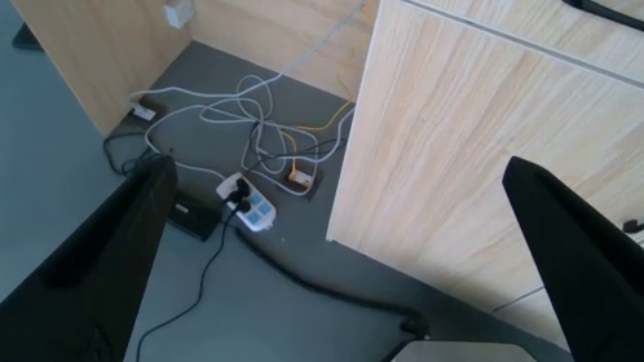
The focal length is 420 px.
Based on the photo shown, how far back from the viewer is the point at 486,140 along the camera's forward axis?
0.554 metres

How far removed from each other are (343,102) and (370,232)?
1.574ft

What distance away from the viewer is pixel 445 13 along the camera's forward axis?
43.8cm

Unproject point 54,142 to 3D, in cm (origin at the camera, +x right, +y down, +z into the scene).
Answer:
(-71.0, -10.1, 111.8)

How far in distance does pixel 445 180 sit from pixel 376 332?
18.42 inches

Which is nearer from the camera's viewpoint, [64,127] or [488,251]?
[488,251]

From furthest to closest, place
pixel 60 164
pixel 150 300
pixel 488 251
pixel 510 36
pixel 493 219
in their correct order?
pixel 60 164 → pixel 150 300 → pixel 488 251 → pixel 493 219 → pixel 510 36

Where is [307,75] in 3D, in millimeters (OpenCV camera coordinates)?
(-41, -301, 1226)

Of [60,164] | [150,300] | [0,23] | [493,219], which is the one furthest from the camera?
[0,23]

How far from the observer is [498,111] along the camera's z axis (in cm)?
51.0

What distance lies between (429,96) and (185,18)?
0.916 metres

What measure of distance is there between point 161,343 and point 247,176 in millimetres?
443

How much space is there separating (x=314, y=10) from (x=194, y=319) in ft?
2.542

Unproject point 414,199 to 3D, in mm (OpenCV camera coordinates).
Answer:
(159, 33, 732)

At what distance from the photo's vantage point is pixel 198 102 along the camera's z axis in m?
1.201

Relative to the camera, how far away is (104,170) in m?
1.090

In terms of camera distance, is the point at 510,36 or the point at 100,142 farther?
the point at 100,142

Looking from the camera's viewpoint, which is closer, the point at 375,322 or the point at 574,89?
the point at 574,89

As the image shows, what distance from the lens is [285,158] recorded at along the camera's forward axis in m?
1.138

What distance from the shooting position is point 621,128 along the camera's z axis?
1.512ft

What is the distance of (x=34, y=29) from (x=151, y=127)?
36.6cm

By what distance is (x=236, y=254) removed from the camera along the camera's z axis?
1.018 metres

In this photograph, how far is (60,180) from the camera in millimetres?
1068
